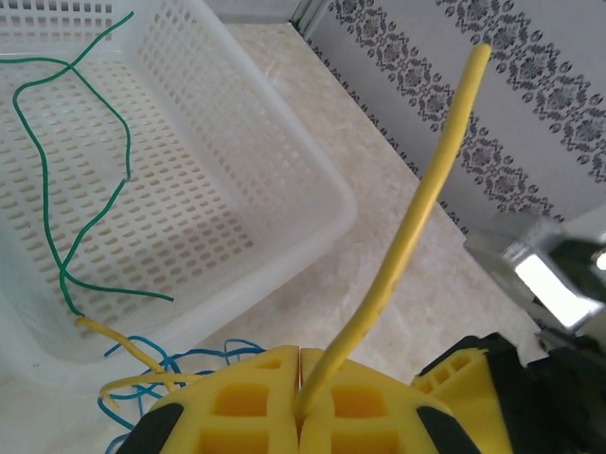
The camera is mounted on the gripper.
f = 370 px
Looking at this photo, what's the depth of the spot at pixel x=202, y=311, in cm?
20.7 cm.

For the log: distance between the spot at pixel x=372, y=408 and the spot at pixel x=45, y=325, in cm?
25.7 cm.

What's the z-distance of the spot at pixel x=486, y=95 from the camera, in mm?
579 mm.

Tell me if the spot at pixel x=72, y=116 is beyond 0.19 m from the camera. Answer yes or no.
Yes.

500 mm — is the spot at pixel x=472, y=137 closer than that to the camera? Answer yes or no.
No.

